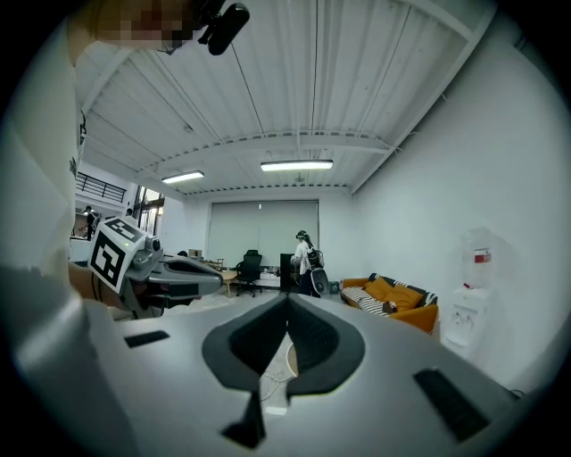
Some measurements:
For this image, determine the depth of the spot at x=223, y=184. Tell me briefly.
Close to 3.7 metres.
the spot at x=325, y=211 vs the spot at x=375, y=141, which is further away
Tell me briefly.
That would be the spot at x=325, y=211.
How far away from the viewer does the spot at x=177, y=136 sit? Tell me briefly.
1.6 metres from the camera.
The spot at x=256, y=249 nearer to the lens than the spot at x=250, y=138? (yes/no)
no
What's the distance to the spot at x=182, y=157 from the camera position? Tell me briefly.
It's about 2.2 metres away.
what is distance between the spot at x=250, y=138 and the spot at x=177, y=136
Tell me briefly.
Straight line: 1.3 metres.
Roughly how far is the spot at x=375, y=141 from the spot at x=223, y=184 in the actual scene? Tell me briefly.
My estimate is 3.9 metres.
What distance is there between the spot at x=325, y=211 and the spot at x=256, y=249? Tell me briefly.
My estimate is 2.3 metres.
